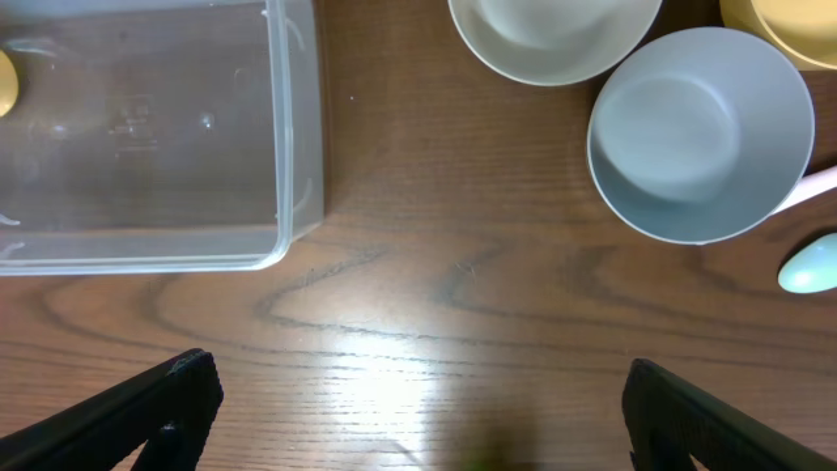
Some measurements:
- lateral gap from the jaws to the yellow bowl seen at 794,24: 9.3 in to the right
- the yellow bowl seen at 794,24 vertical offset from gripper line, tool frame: 3.2 in up
